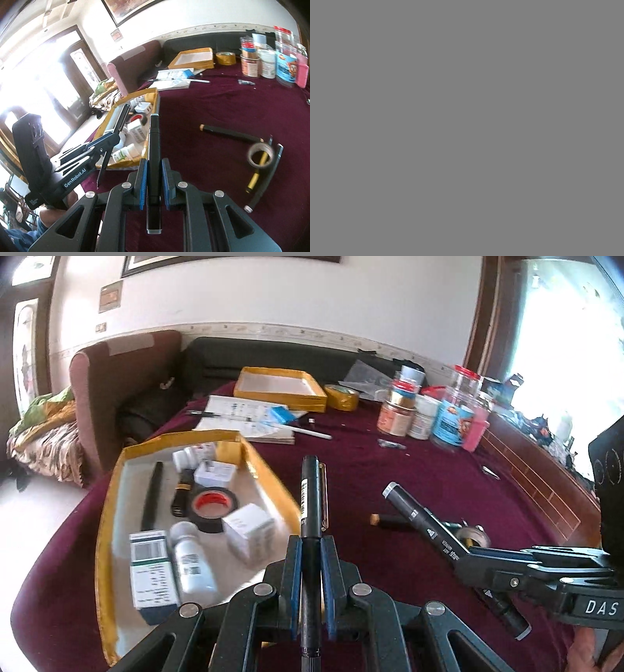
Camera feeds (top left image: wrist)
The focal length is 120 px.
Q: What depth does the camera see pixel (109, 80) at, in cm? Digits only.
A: 235.8
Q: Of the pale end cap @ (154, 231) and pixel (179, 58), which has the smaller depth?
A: pale end cap @ (154, 231)
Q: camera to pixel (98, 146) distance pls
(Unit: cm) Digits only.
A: 16.2
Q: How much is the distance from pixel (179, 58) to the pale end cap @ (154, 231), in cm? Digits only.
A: 82.3
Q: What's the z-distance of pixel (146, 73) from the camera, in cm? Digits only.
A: 148.9
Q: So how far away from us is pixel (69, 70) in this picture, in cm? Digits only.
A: 217.4
